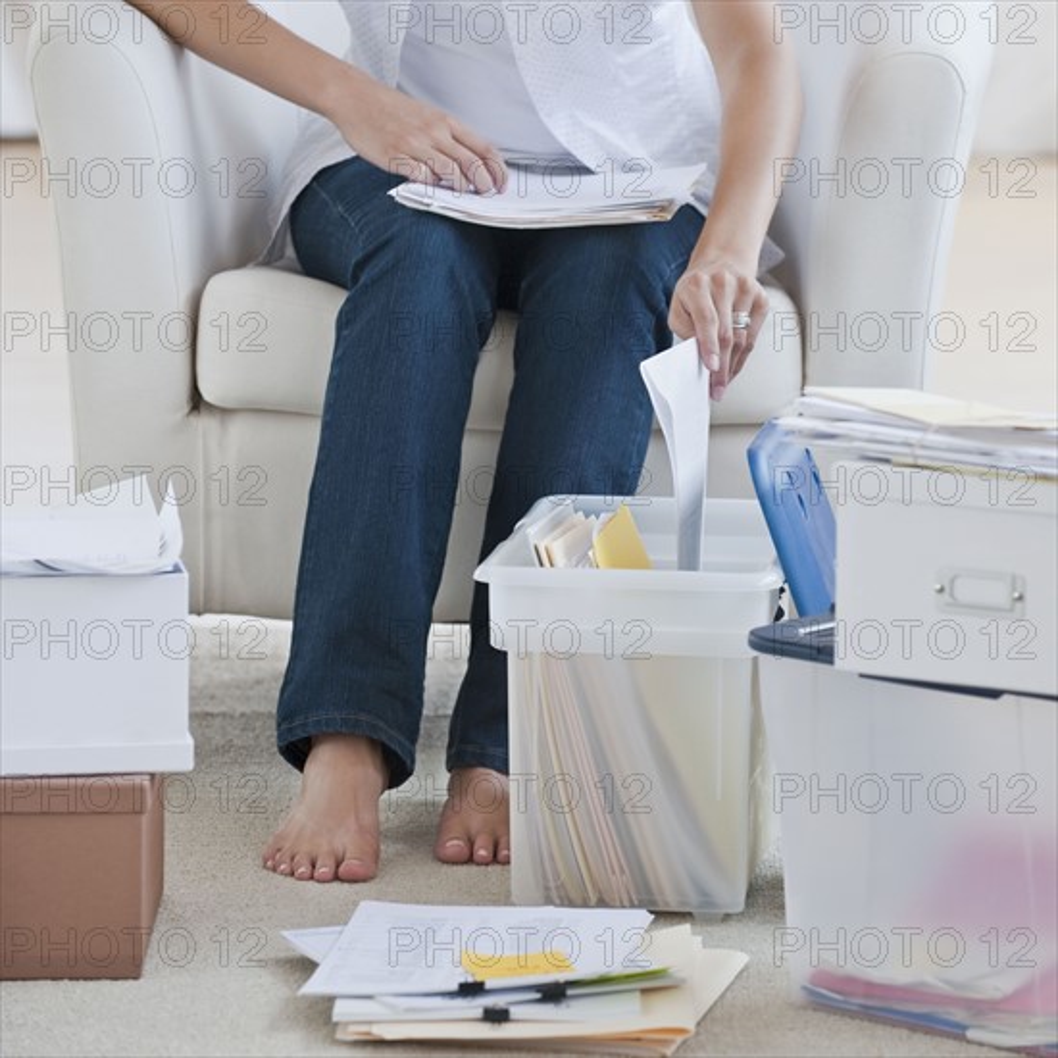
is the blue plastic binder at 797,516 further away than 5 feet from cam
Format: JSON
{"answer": true}
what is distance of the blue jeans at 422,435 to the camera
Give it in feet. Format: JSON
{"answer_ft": 8.7}
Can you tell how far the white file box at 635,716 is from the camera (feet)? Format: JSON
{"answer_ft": 8.0}
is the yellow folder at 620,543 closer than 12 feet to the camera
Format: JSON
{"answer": true}
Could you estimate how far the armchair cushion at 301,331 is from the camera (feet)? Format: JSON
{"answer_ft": 9.3}
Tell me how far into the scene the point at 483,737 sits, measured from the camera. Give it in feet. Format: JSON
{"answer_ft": 8.6}
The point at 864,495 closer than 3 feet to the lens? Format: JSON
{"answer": false}
